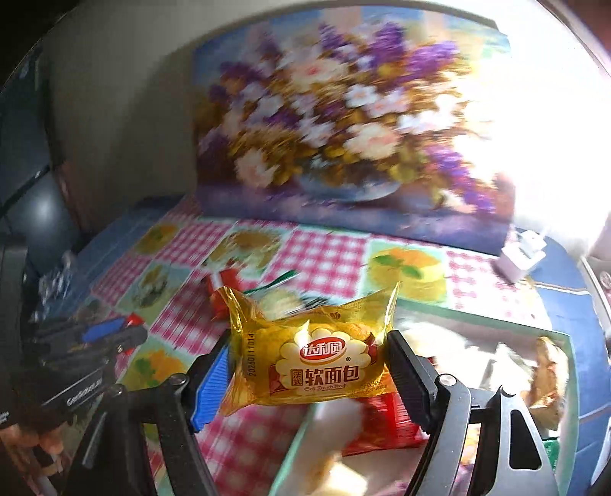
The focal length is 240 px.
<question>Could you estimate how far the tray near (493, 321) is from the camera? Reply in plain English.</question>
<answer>I'd estimate 193 mm.</answer>
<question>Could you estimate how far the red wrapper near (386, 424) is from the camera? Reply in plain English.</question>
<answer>I'd estimate 133 mm.</answer>
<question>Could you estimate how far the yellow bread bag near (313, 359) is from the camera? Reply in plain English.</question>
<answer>I'd estimate 97 mm.</answer>
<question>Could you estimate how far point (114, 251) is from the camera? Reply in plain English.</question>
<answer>I'd estimate 435 mm.</answer>
